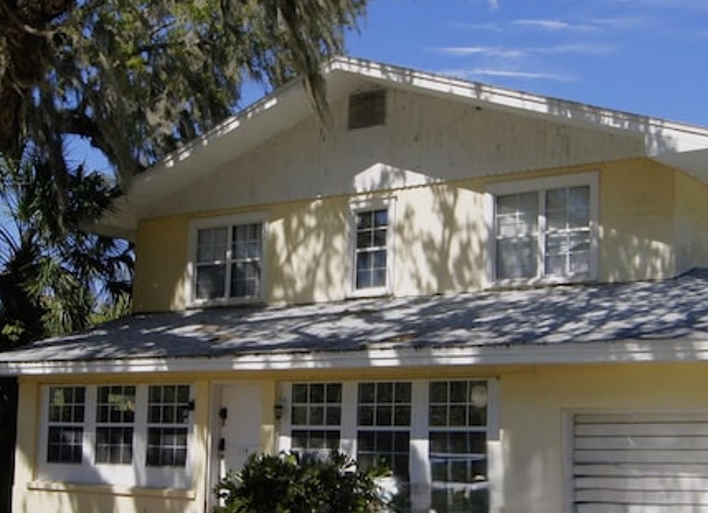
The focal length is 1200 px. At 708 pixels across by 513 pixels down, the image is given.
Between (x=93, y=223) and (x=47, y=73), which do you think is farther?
(x=93, y=223)

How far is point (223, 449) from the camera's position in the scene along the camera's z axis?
16735 mm

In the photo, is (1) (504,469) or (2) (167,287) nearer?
(1) (504,469)

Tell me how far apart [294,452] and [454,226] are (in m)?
4.20

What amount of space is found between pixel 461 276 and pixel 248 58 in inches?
349

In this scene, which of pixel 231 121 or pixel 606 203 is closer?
pixel 606 203

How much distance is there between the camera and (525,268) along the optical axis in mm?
16214

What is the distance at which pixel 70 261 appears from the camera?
67.3 feet

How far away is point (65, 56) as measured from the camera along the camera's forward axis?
60.2 feet

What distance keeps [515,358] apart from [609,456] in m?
1.66

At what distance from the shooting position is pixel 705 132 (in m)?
14.1

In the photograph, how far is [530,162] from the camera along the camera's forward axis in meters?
16.2

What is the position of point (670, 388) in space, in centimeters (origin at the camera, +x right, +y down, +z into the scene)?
(352, 147, 1321)

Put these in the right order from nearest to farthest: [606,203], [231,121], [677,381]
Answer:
1. [677,381]
2. [606,203]
3. [231,121]

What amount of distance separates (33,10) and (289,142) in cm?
492

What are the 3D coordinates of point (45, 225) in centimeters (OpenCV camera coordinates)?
(-503, -51, 1981)

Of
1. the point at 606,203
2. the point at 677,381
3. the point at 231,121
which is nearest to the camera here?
the point at 677,381

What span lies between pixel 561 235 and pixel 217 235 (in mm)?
6260

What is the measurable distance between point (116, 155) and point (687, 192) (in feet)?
27.7

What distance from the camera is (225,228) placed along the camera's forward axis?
1957 cm

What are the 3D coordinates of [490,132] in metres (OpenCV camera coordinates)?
(1.90, -1.72, 16.62)

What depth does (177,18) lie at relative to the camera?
23.3m

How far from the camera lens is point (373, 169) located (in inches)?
697
